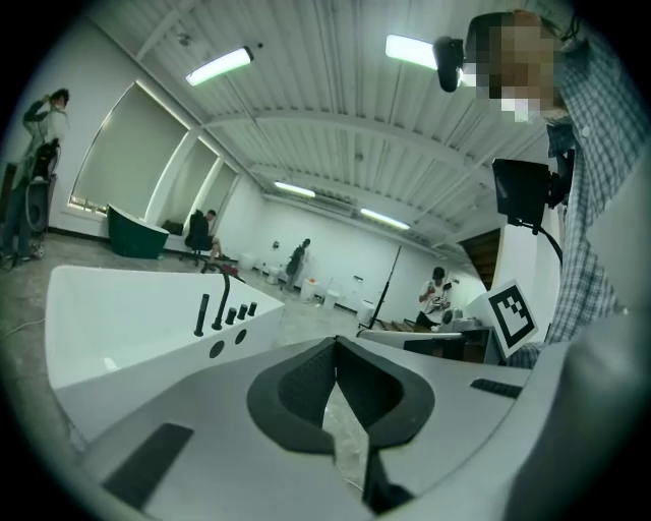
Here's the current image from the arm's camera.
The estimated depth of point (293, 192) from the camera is 4.74 m.
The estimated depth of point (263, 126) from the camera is 2.16 m.
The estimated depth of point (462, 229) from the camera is 2.68 m.
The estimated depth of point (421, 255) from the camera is 4.43 m.
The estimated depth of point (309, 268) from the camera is 4.85 m.
